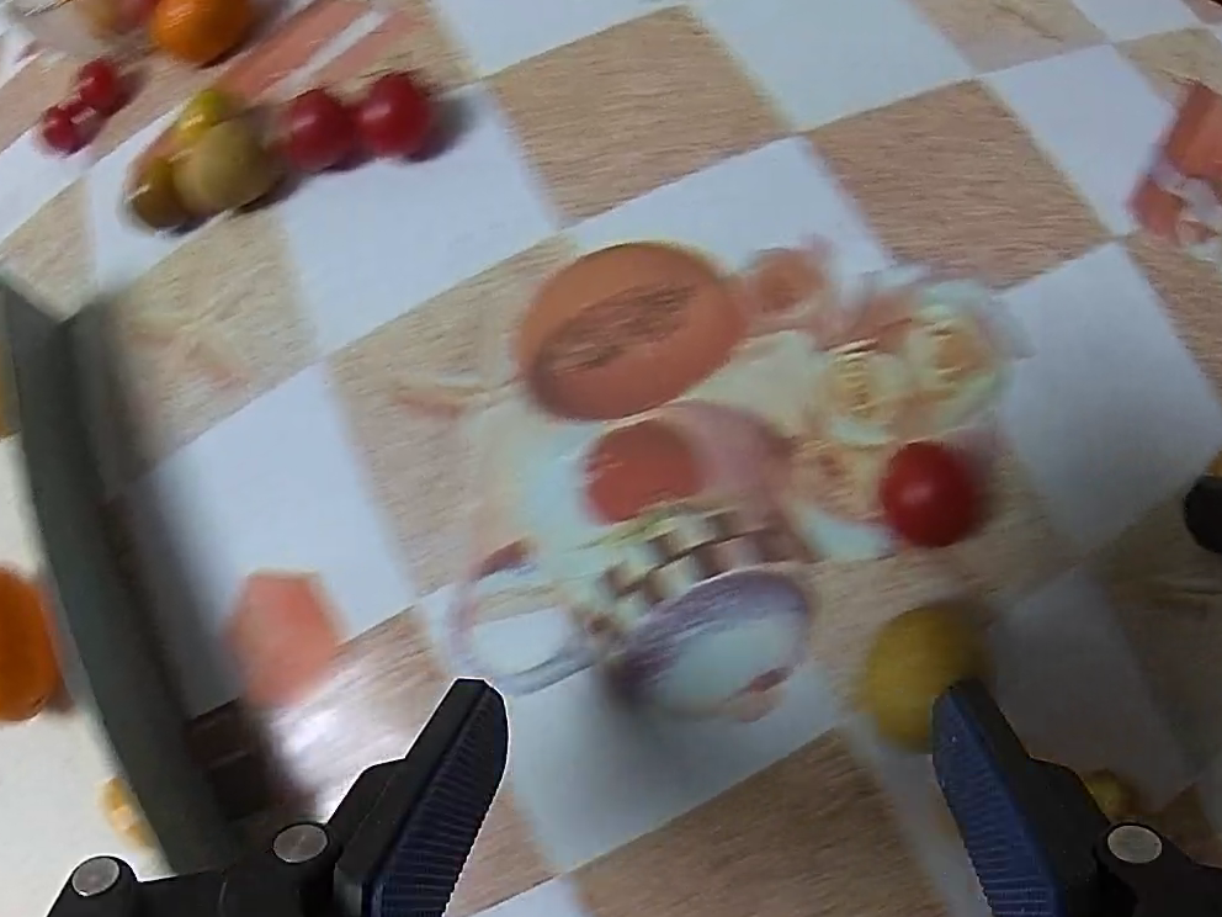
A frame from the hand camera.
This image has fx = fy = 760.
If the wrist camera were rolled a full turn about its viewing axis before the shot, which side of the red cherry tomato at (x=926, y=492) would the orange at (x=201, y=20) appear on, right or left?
left
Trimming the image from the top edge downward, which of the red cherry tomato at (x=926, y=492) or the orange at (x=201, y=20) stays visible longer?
the red cherry tomato
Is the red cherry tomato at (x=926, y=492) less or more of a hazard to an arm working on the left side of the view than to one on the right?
less
